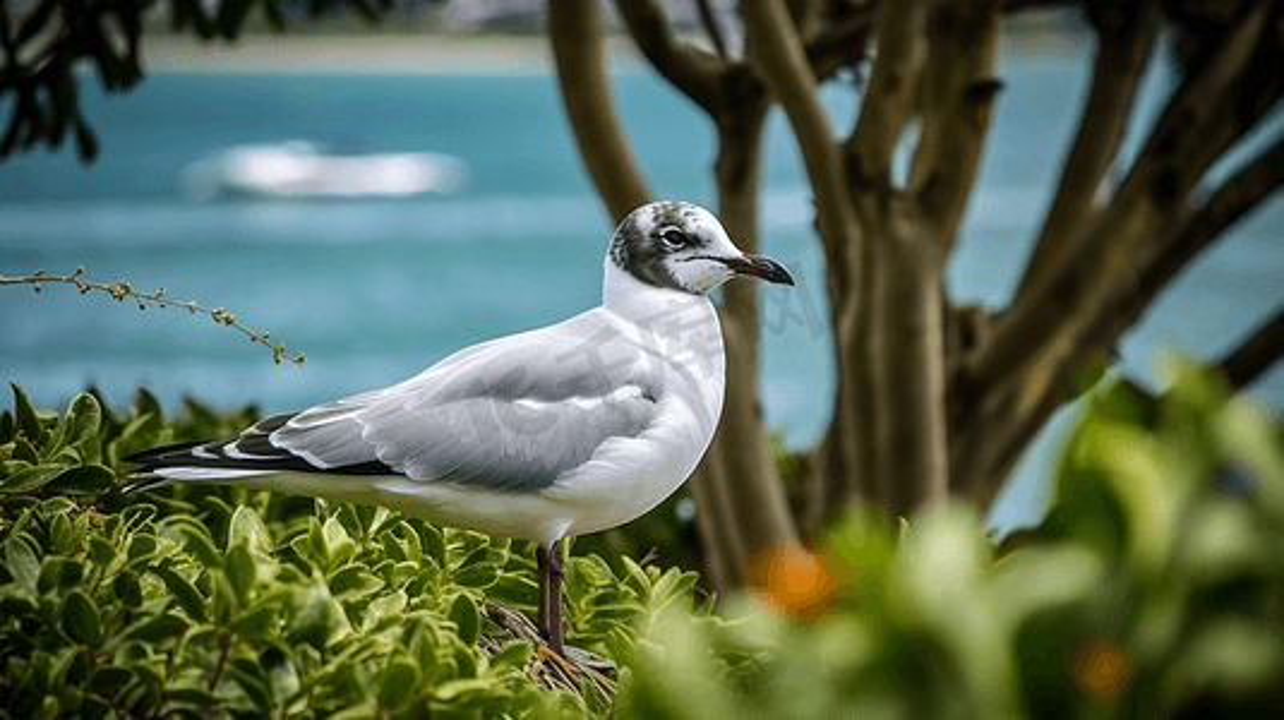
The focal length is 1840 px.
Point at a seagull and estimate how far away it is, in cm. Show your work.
Position in the image: (524, 409)
Opposite edges: (130, 490), (793, 279)
Size in pixels = √((793 - 130)² + (490 - 279)²) = 696 px
True size ≈ 36.0 cm
Depth = focal length · true size / size in pixels = 1840 · 36.0 / 696 = 95.2 cm
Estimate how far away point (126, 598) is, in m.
0.835
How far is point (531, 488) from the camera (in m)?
0.939
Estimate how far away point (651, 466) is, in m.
0.943
